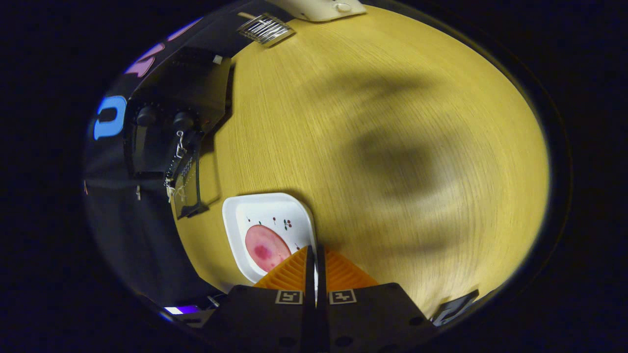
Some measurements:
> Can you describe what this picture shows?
A wide fisheye view looks down past an orange-and-black gripper at a light wooden surface with a white tray holding something pink, and dark equipment off to the left.
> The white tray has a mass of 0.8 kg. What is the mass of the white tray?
0.8 kg
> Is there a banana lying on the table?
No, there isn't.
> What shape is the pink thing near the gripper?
It is a rounded oval.
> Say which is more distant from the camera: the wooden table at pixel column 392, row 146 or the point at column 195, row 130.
It would be the point at column 195, row 130.
